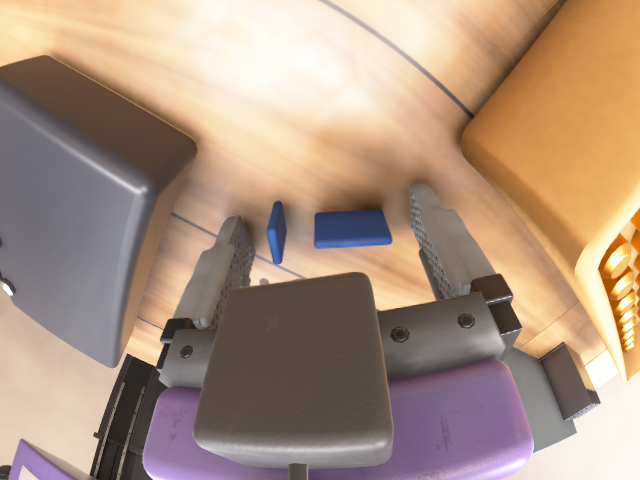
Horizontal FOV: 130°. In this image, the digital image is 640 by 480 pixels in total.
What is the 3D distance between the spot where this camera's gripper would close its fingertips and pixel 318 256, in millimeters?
27

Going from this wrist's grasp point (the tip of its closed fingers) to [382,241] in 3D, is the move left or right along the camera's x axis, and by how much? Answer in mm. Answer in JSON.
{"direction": "right", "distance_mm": 26}

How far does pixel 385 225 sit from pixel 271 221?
56 mm

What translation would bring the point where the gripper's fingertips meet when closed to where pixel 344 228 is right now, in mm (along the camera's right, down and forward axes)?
(8, 6, -19)

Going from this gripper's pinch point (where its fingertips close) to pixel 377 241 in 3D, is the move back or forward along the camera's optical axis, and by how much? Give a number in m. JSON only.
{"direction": "back", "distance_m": 0.026}

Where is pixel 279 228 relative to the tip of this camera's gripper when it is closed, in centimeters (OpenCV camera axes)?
(-2.4, 0.6, -2.1)

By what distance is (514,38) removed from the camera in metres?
0.090

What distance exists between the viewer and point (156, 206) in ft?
0.323

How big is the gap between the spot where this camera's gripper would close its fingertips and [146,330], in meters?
0.219

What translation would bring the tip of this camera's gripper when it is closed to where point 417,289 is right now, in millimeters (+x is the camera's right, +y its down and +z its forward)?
(66, 47, 35)

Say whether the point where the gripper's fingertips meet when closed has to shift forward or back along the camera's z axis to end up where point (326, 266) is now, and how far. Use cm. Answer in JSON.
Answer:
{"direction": "forward", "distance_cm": 2.1}

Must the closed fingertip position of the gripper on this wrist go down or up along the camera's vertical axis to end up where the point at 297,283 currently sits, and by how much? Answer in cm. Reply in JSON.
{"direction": "down", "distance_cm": 2.0}

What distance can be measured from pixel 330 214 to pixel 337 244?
2.4 cm

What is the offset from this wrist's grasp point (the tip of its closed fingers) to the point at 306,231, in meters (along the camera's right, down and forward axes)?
(-0.012, 0.006, 0.005)

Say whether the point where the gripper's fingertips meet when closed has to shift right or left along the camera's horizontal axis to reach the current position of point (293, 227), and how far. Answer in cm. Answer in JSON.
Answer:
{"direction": "left", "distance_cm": 1.9}

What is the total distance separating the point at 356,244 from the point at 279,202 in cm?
4.7

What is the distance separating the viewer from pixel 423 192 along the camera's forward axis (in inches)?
5.23

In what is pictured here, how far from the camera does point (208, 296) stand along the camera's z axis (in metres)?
0.107

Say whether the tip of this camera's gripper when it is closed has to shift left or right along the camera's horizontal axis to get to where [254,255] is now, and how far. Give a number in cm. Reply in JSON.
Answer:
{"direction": "left", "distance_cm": 4.4}

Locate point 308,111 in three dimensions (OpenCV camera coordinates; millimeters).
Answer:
(-5, -59, 121)
